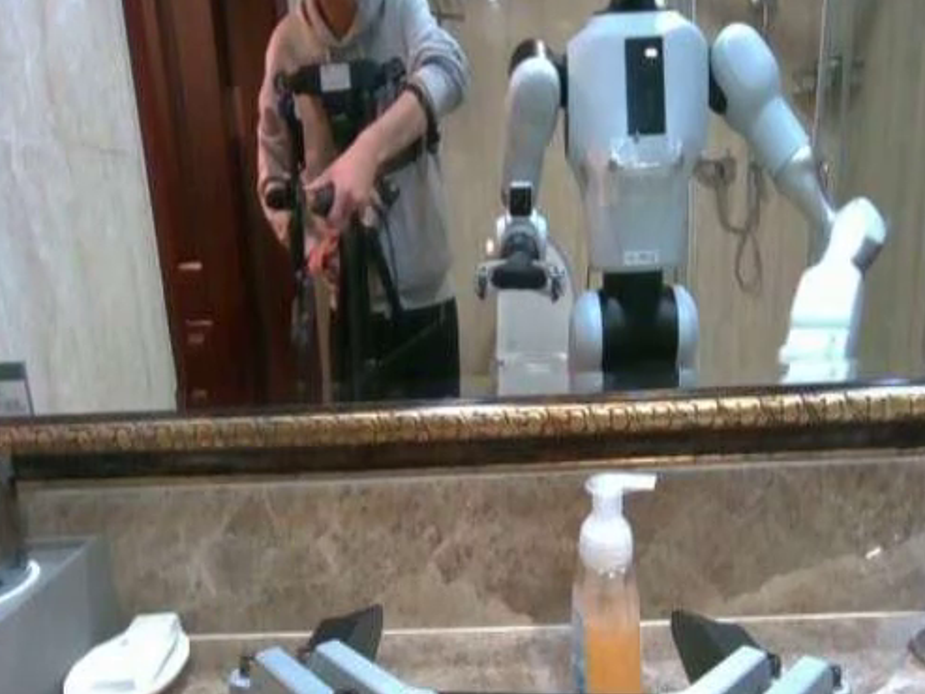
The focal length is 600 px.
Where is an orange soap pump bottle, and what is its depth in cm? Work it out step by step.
Location: (606, 614)
Endpoints: (575, 581), (635, 585)
Apparent span = √((635 - 575)² + (585 - 581)²) = 60 px
Actual span ≈ 3.9 cm
Depth = focal length × actual span / apparent span = 600 × 3.9 / 60 = 39.0 cm
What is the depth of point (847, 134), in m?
2.15
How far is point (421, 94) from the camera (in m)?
1.11
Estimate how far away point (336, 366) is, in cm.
129.2
